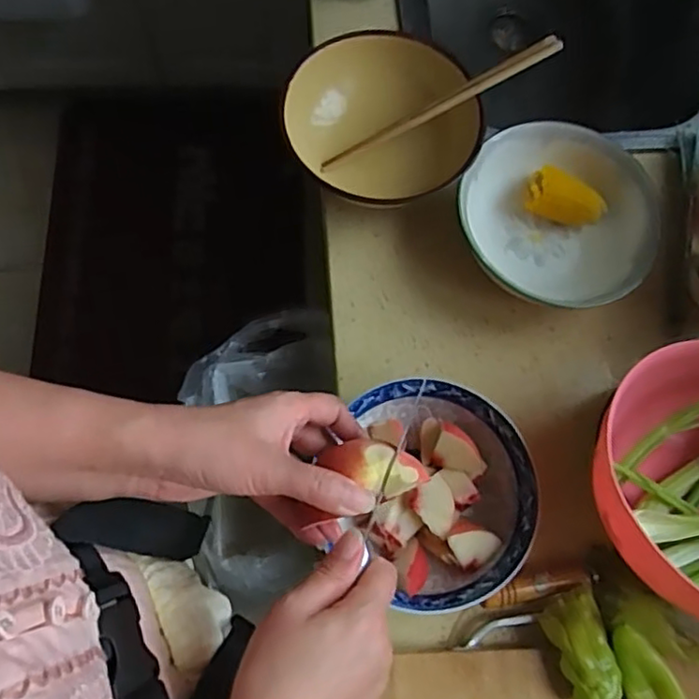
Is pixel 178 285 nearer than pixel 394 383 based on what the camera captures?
No

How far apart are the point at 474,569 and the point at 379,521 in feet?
0.263

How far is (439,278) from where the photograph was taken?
58.8cm

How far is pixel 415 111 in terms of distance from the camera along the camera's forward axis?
57.8 cm

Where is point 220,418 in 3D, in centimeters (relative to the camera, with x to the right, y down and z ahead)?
(-7.1, 3.8, 35.1)

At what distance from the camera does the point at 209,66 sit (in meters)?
1.339

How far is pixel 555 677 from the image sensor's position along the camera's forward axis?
18.53 inches

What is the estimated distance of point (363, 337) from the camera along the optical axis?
0.573m

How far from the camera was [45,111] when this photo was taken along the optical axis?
1.386 meters

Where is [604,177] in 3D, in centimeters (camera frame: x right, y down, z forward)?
(22.9, -15.4, 57.2)

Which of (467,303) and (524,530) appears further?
(467,303)

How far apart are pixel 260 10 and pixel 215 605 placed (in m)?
1.111

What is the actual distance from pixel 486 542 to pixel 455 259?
9.95 inches

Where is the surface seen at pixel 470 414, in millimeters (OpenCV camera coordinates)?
(98, 53, 515)

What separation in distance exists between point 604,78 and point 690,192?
263 mm

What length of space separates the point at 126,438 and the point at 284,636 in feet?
0.418

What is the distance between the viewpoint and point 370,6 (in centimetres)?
69.4

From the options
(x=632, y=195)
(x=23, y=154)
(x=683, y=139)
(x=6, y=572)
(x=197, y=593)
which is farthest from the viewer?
(x=23, y=154)

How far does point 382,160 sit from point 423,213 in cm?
6.3

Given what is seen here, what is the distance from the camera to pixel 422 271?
23.27 inches

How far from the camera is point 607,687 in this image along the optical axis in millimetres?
443

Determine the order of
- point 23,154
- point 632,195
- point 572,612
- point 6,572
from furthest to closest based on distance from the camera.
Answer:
point 23,154, point 632,195, point 572,612, point 6,572

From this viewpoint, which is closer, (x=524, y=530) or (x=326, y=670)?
(x=326, y=670)
